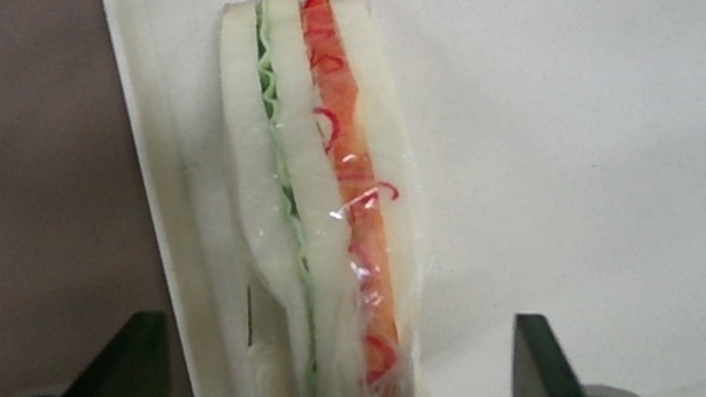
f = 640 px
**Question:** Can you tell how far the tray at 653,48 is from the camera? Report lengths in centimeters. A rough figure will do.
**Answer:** 25 centimeters.

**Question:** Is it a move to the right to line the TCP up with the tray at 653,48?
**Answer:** Yes.

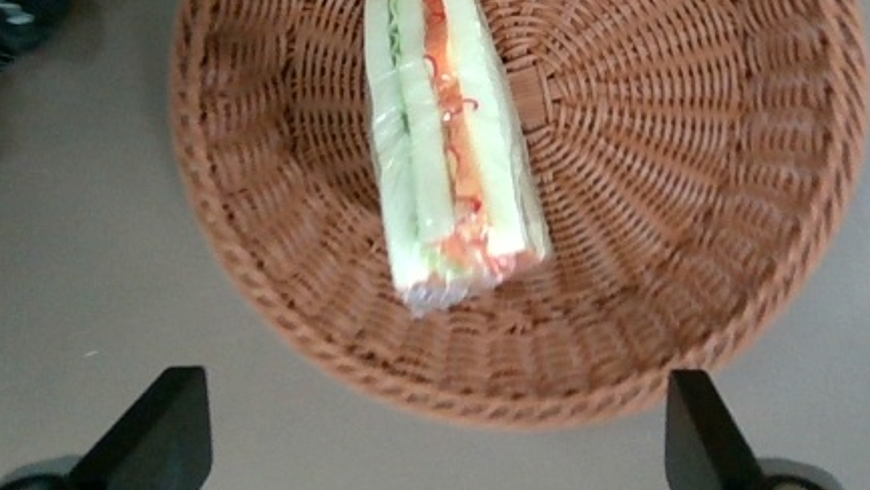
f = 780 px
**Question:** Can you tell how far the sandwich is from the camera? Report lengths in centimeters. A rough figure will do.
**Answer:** 28 centimeters.

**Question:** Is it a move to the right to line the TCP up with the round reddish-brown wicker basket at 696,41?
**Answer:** Yes.

